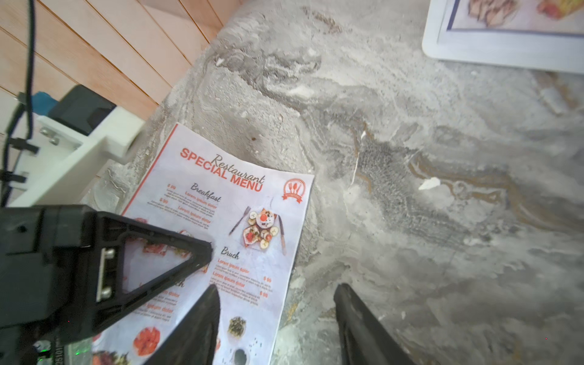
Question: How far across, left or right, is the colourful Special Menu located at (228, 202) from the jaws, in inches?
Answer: Left: 2.1 inches.

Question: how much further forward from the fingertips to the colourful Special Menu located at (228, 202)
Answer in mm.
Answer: 107 millimeters.

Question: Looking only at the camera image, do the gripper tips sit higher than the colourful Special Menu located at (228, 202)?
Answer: No.

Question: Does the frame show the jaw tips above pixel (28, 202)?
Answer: No.

